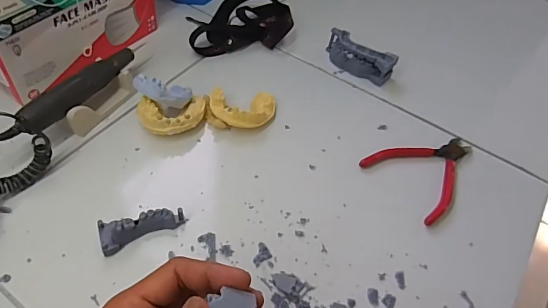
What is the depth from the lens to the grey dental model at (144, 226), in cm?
34.9
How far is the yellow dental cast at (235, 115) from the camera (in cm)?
44.3
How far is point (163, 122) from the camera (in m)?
0.411
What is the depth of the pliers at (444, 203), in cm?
41.9
